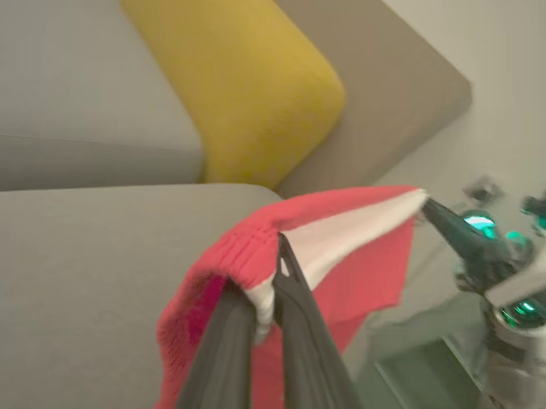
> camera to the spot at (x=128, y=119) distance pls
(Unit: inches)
23.5 inches
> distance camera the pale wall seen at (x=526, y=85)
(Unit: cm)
93.3 centimeters
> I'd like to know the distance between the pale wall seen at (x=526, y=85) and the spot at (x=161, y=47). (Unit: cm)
124.6 centimeters
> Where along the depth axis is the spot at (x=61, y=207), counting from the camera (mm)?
359 millimeters
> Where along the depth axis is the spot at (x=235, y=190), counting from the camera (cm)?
68.6 centimeters
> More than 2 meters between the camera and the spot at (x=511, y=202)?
nope
